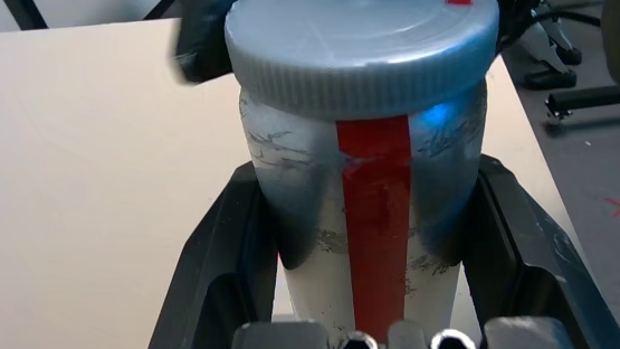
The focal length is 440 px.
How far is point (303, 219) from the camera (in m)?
0.093
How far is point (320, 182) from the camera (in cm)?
8.4
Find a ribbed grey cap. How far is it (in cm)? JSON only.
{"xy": [360, 34], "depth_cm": 7.7}
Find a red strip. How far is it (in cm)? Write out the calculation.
Location: (377, 204)
Edge pixels: (347, 233), (408, 228)
Size in the image = √((408 − 347)² + (233 − 228)²) = 61 px
Physical size ≈ 1.2 cm
Depth = focal length × physical size ÷ size in the image = 440 × 1.2 ÷ 61 = 8.7 cm
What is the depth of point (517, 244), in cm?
8.2
